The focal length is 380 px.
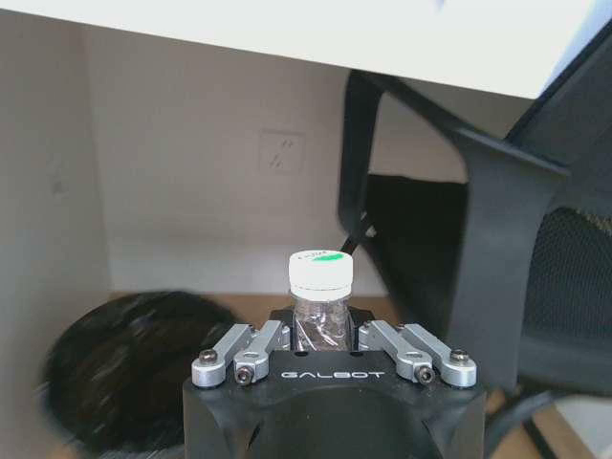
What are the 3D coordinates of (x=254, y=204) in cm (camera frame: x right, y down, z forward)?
(-10.0, -6.1, 81.1)

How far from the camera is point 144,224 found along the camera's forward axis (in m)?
0.79

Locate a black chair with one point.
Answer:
(497, 220)

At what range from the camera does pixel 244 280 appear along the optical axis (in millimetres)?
901

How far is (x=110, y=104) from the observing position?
26.29 inches

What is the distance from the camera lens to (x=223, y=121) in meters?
0.72

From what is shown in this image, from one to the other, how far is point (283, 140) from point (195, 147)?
0.17 meters

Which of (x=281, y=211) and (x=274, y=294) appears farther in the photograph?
(x=274, y=294)

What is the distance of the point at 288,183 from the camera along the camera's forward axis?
31.66 inches

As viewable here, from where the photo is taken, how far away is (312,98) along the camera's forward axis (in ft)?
2.40

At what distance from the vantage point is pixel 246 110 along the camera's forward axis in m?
0.72

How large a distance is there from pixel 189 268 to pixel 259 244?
0.17 m

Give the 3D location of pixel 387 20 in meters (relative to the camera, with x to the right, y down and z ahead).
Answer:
(0.060, -0.148, 0.259)

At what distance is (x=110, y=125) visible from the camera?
684mm

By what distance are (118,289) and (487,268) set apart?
30.81 inches

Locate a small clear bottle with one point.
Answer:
(320, 287)

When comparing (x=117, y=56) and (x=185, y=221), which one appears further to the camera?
(x=185, y=221)

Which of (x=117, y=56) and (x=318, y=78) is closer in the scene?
(x=117, y=56)

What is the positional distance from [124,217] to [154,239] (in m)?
0.08
